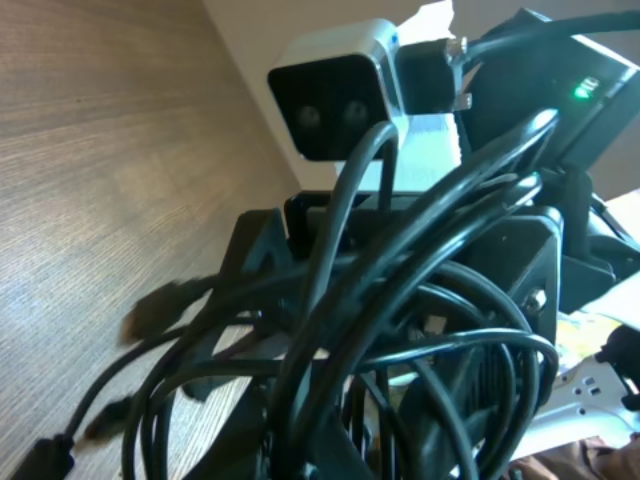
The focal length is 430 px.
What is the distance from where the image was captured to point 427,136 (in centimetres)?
16.8

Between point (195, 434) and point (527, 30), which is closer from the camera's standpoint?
point (527, 30)

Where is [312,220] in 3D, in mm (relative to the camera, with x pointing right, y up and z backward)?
(-4, 9, -195)

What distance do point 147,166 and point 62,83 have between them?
0.364 ft

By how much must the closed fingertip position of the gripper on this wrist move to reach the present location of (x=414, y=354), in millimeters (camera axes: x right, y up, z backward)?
(30, 7, -8)

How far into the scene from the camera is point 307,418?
0.236ft

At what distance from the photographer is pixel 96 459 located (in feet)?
0.893

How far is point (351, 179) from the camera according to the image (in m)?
0.099

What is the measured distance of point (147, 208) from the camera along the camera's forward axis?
1.394ft

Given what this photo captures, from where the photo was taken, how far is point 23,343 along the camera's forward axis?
256 millimetres

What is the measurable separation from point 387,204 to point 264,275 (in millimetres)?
53

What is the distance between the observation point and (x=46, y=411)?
0.830 ft

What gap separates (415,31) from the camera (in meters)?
0.145

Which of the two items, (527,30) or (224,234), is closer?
(527,30)

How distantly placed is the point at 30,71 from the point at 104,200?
12.3cm

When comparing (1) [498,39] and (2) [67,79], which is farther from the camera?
(2) [67,79]

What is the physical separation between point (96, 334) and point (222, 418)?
159mm

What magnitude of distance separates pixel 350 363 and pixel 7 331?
0.849ft

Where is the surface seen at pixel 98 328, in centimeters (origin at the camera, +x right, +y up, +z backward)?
(-16.7, -6.7, -31.3)

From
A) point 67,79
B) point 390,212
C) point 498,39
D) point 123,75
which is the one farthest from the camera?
point 123,75

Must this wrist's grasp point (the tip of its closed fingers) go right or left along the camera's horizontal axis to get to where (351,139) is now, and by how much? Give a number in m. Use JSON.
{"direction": "right", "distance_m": 0.019}

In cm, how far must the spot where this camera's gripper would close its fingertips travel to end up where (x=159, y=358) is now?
30.3

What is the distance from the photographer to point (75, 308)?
11.83 inches

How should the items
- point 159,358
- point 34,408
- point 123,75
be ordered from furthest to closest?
point 123,75 → point 159,358 → point 34,408

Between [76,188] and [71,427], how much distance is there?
0.615 feet

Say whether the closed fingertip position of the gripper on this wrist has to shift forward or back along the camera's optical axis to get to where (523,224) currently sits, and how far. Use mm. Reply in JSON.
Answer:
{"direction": "forward", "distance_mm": 39}

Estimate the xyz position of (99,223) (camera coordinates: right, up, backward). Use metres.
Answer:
(-0.188, 0.014, -0.354)
